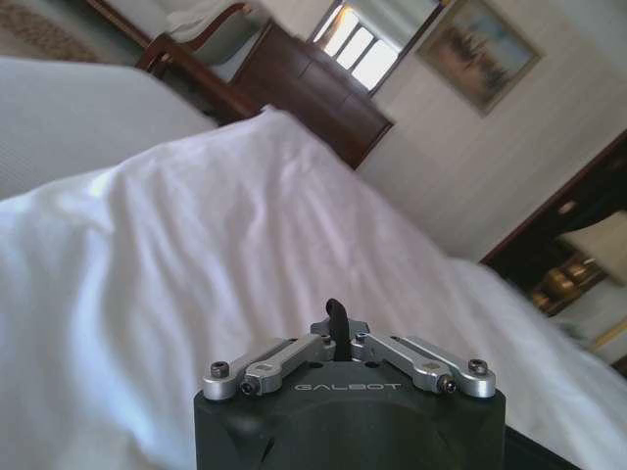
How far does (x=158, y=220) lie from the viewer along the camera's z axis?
432 mm

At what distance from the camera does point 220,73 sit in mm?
3086

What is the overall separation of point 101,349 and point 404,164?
339.9 cm

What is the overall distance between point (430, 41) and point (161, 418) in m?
3.454

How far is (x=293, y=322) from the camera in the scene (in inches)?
18.40

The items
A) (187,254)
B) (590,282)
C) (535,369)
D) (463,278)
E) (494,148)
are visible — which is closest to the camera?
(187,254)

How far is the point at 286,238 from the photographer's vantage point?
0.633 metres

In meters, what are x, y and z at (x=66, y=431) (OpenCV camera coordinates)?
(-0.145, 0.111, 0.222)

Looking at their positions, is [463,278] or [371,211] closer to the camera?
[371,211]

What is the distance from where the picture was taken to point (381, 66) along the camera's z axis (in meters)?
3.146

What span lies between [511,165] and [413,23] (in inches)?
57.64

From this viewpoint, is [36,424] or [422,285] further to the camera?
[422,285]

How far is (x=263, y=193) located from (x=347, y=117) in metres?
2.381

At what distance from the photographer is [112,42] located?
9.042 ft

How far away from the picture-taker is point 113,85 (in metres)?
1.090

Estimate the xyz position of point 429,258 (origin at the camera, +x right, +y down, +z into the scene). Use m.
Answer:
(0.382, 0.063, 1.288)

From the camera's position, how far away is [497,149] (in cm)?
333.8

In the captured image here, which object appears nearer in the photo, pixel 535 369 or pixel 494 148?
pixel 535 369

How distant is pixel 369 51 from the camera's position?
10.224ft

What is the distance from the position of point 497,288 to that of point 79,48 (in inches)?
104.36

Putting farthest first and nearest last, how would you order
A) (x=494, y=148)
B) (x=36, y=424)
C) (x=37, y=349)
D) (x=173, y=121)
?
(x=494, y=148) > (x=173, y=121) > (x=37, y=349) > (x=36, y=424)

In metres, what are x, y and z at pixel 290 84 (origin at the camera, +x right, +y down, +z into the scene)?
(-0.182, -1.153, 2.854)

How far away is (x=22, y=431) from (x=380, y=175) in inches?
135.59
